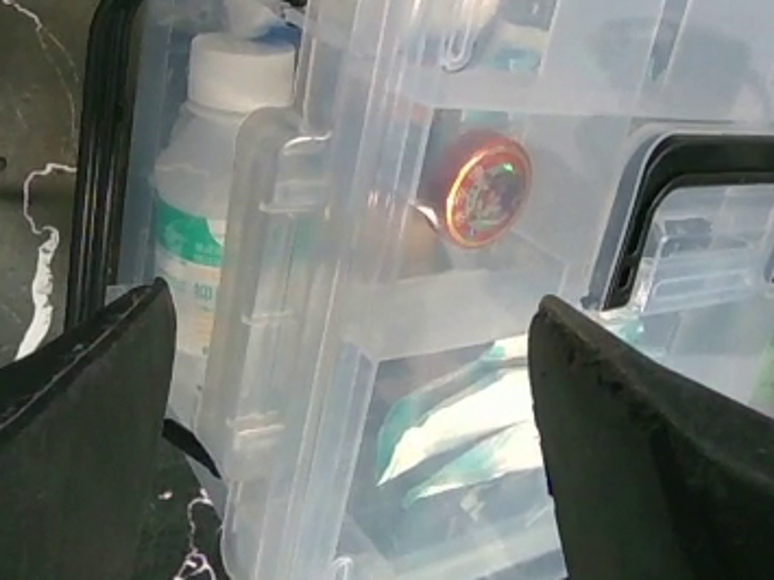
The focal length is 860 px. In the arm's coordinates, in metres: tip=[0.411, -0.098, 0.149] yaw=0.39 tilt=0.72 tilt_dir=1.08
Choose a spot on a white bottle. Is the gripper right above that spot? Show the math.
White bottle: pixel (238, 75)
Where the gripper would land: (345, 303)
Offset right in the picture ~ 0.025 m, after correcting for the viewing angle (in raw pixels, the point is left of the landing spot)
Offset up in the picture ~ 0.014 m
Picture right, in the arm's axes = (cos(yaw), sin(yaw)) = (cos(0.39), sin(0.39)) = (0.925, 0.380)
Picture up, in the arm's axes = (-sin(yaw), cos(yaw)) = (-0.380, 0.925)
Move = offset right * picture right + offset up * picture up = 0.025 * (0.925, 0.380) + 0.014 * (-0.380, 0.925) = (0.018, 0.022) m
Target = tip + move = (0.411, -0.098) + (0.018, 0.022) = (0.429, -0.076) m
Length of the move = sqrt(0.018**2 + 0.022**2) = 0.028 m
Lined up (within 0.02 m)? 0.028 >= 0.02, so no
